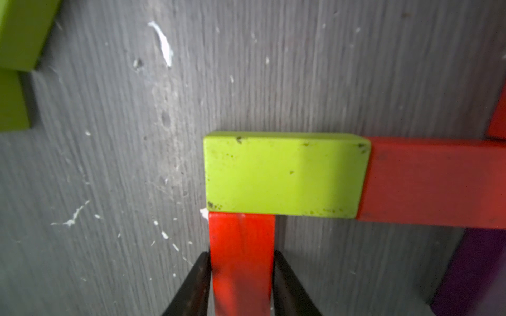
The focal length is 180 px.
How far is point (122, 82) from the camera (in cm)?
7.6
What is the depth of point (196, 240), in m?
0.10
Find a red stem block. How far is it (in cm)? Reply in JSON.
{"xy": [433, 180], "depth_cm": 6.0}
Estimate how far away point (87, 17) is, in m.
0.07
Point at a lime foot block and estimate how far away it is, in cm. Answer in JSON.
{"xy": [284, 174], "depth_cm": 6.5}
